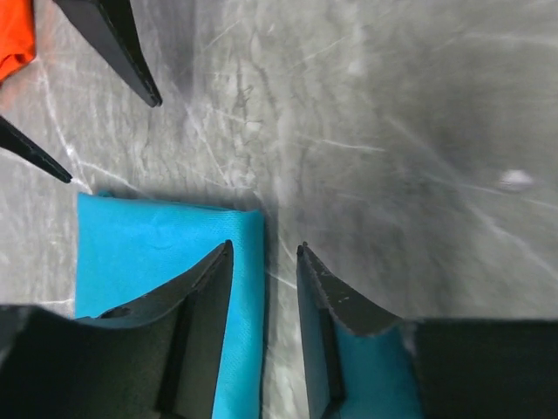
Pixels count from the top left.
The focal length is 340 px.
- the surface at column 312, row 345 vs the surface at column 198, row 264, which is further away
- The surface at column 198, row 264
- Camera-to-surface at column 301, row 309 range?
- 126 millimetres
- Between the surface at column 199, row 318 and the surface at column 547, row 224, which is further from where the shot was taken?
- The surface at column 547, row 224
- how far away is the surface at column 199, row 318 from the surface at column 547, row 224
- 118 millimetres
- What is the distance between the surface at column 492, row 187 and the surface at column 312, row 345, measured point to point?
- 90 millimetres
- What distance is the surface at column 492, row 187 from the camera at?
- 124 millimetres
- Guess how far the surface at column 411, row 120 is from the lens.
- 140 millimetres
